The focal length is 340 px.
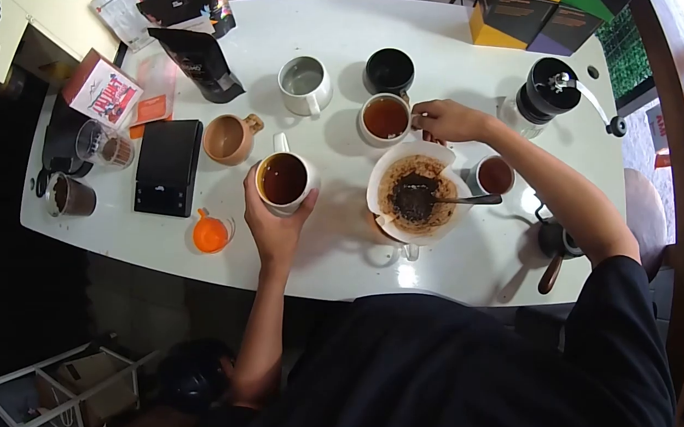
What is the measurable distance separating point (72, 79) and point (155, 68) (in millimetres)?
201

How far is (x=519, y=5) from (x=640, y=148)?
1889mm

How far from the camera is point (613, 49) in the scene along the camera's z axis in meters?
0.968

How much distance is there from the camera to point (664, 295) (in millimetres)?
797

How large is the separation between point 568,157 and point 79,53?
1.025m

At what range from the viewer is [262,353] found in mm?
437

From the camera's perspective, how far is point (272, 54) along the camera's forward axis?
603 millimetres

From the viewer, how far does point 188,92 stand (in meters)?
0.609

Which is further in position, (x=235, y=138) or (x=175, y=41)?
(x=235, y=138)

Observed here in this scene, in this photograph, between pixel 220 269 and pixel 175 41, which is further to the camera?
pixel 220 269

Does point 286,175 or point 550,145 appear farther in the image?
point 550,145

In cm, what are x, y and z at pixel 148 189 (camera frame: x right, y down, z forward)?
(-37.2, -3.6, 57.0)

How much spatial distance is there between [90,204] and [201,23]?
452 millimetres

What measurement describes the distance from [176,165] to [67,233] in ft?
1.257

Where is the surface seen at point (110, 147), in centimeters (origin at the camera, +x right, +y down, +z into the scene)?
(-46.6, -11.6, 54.8)

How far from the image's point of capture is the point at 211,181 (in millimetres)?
585

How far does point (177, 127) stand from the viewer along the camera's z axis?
0.567 metres

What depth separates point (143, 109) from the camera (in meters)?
0.607

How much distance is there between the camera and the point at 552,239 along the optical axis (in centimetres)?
49.0

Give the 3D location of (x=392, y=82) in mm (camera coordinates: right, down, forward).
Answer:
(84, -220, 532)

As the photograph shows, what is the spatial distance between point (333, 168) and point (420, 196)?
0.642ft
